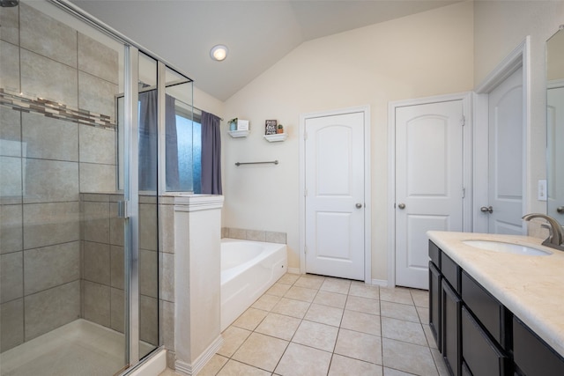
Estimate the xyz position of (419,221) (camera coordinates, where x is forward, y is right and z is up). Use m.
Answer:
(2.39, 1.46, -0.36)

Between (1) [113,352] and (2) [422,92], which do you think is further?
(2) [422,92]

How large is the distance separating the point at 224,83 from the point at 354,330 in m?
2.98

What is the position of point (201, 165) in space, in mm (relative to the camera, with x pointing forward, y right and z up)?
(2783, -1001, 284)

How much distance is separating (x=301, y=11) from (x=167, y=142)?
79.9 inches

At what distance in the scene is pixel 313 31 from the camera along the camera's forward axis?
8.70 feet

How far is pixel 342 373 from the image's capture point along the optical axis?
1.33 metres

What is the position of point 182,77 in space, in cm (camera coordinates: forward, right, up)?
(164, -73, 81)

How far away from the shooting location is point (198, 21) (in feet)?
6.53

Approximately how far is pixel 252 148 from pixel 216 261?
1888mm

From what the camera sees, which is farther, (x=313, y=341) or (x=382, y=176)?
(x=382, y=176)

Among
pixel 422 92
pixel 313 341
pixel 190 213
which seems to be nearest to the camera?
pixel 190 213

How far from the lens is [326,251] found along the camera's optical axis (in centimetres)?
275

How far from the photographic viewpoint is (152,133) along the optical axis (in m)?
1.41

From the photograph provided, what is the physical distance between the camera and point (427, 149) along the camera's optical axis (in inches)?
92.7

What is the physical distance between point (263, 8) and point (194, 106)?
1260mm

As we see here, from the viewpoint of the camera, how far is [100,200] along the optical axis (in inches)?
63.0

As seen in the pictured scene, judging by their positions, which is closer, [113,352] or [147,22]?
[113,352]

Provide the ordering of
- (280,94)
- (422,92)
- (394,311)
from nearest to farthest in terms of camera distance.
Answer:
(394,311) → (422,92) → (280,94)

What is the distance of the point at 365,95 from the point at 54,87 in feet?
9.09

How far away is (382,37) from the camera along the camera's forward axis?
250 cm

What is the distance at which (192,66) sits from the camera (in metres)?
2.37

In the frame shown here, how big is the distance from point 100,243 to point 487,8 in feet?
11.9
